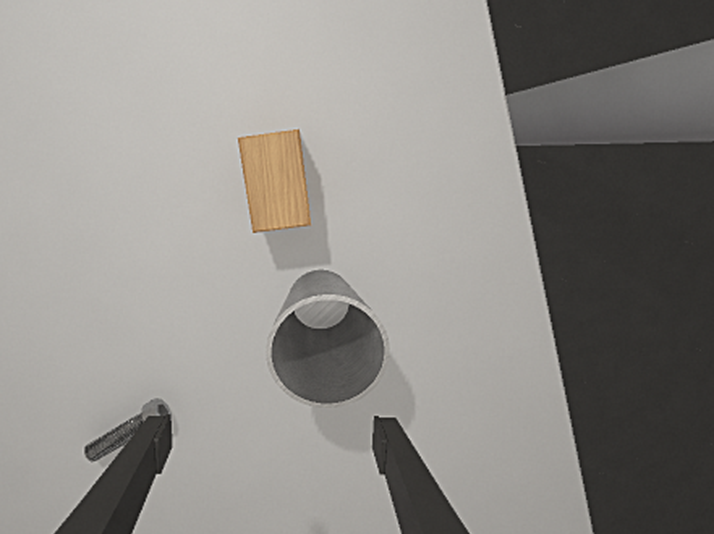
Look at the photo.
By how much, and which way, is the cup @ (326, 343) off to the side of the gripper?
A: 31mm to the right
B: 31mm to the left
A: 31mm to the right
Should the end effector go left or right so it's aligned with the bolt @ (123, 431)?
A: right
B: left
B: left
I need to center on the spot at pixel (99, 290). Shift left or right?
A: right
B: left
B: left
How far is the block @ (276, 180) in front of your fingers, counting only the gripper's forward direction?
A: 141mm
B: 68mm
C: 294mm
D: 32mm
A: 141mm
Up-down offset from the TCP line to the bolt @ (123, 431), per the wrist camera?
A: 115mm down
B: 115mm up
A: 115mm down
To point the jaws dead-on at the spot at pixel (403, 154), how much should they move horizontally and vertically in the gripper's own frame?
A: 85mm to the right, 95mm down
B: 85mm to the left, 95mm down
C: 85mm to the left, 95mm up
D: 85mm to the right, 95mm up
D: 85mm to the right, 95mm up
